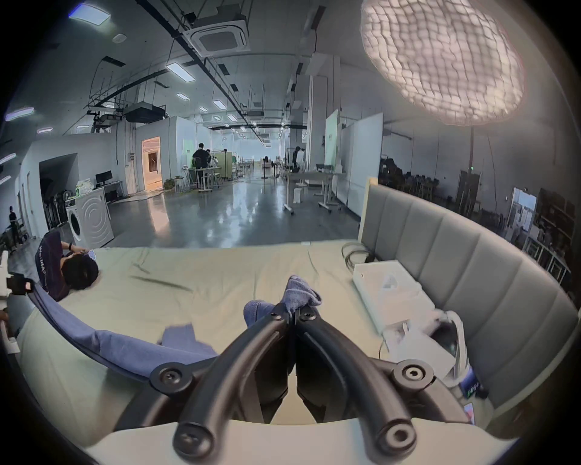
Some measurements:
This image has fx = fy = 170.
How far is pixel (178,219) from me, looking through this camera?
Its depth is about 2.82 metres.
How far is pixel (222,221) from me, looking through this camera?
Its depth is about 2.72 metres.
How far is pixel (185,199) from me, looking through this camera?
Its depth is about 4.12 metres.
